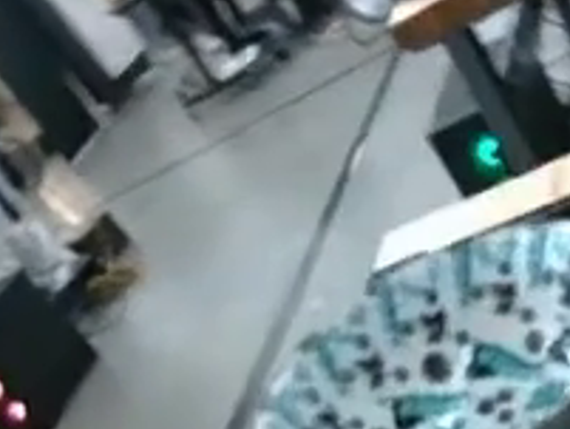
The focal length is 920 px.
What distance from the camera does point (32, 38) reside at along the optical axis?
5.456 m

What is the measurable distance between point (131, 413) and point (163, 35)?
3.120m

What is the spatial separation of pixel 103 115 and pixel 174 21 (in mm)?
716

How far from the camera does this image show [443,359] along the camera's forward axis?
0.300 meters

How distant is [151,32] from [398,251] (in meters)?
5.194

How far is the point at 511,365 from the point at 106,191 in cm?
575.1

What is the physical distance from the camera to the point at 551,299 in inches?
11.04

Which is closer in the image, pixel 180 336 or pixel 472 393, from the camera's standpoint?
pixel 472 393

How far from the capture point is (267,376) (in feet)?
9.676

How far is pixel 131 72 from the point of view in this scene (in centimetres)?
592.4

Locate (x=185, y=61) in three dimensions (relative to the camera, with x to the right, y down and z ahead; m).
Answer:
(-0.592, -0.935, 6.014)

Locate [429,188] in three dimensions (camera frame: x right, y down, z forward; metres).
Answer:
(0.546, -0.092, 3.429)

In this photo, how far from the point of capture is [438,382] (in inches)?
11.75

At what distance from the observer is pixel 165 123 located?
619.1 cm

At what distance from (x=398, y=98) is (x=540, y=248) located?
172.13 inches

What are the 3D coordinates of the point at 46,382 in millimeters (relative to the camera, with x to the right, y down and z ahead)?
(-934, 670, 3716)

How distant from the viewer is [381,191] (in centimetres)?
370.5

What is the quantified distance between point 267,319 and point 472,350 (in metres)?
3.046

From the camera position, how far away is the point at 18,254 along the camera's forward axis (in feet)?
15.556
